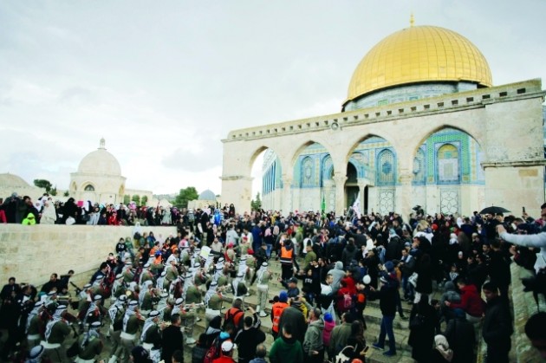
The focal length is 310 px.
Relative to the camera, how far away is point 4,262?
32.5 ft

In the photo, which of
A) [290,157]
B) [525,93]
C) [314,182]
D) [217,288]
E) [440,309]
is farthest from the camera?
[314,182]

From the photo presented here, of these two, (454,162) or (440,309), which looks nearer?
(440,309)

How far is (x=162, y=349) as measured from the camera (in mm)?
5043

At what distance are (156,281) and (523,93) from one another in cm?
1350

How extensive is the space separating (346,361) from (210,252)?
23.1 feet

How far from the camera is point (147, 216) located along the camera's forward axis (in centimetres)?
1469

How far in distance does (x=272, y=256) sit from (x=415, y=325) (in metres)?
7.35

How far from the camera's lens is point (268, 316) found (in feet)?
22.7

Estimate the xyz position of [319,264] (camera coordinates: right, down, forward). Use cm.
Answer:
(98, 175, 649)

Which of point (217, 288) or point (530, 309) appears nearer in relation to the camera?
point (530, 309)

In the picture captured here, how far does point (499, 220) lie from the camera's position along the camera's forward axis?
7.11 meters

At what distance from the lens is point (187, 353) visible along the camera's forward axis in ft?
20.6

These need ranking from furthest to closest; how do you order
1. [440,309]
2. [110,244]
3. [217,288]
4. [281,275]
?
[110,244], [281,275], [217,288], [440,309]

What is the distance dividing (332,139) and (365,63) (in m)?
11.6

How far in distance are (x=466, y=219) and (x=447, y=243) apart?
6.54ft

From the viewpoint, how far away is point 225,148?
1769 centimetres

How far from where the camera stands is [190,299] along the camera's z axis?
7.18 meters

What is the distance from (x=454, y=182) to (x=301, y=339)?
17093mm

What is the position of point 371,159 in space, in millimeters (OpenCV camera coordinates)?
(6511, -1434, 20406)

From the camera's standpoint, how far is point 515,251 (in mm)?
5133

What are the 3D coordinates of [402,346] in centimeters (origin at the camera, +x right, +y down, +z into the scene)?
(214, 272, 509)

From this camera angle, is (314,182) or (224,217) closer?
(224,217)
